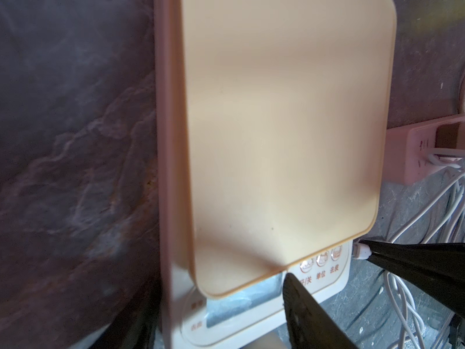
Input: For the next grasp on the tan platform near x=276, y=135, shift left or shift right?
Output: Right
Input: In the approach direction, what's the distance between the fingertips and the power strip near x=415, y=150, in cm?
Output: Approximately 8.9 cm
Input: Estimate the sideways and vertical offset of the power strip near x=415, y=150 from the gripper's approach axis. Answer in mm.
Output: 160 mm to the right and 30 mm up
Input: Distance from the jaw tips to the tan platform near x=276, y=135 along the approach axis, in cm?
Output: Approximately 1.7 cm
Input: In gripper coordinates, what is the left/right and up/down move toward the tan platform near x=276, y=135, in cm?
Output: 2.3 cm to the right and 6.4 cm up
